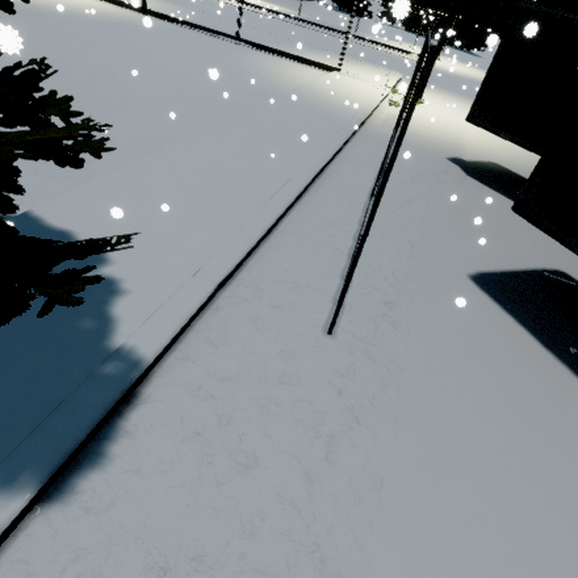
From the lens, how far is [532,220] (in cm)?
653

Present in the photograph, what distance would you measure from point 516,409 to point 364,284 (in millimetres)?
2666

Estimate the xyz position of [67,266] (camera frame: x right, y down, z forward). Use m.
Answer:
(-2.62, -0.24, 5.06)

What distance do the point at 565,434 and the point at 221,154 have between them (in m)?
7.81

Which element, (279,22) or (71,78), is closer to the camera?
(71,78)

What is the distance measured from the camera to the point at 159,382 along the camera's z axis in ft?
13.5

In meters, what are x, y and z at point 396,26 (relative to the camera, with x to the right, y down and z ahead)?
(16.31, -39.23, 68.96)

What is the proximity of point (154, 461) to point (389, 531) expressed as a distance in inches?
83.2

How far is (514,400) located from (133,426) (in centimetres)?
452

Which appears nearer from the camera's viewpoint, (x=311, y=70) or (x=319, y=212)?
(x=319, y=212)

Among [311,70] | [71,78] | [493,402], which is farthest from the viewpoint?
[311,70]

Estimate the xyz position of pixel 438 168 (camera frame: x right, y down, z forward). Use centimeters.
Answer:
(430, -337, 1256)

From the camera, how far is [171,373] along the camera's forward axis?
423 cm

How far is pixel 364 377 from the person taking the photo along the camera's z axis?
4.77 metres

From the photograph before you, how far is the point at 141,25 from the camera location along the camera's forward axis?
66.3ft

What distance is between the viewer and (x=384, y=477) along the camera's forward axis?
3.84 m

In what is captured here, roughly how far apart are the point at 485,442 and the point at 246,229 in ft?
14.5

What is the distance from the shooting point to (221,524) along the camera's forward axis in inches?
121

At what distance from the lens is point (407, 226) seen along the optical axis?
338 inches

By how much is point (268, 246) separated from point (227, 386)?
10.1 feet

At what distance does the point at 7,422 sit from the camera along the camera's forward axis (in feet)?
10.8

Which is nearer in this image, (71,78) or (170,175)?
(170,175)

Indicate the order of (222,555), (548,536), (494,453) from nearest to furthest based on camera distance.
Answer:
(222,555)
(548,536)
(494,453)
